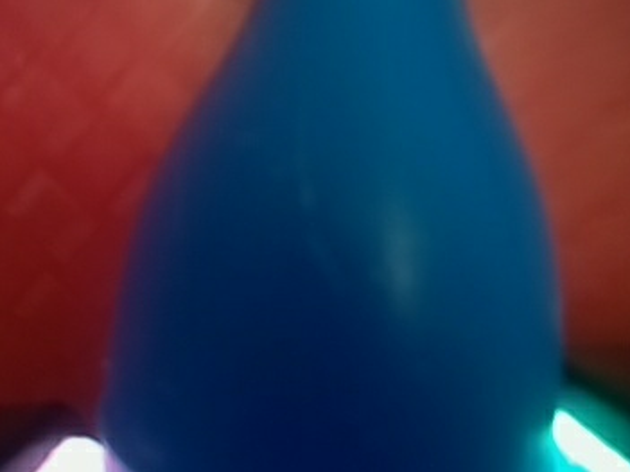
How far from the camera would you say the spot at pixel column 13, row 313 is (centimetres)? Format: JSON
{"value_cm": 10.7}
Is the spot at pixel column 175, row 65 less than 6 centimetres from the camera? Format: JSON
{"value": false}
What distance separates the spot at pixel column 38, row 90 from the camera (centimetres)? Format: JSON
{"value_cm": 10.2}
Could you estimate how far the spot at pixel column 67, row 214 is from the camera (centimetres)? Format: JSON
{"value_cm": 10.5}
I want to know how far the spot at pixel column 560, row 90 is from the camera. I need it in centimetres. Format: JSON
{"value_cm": 10.8}
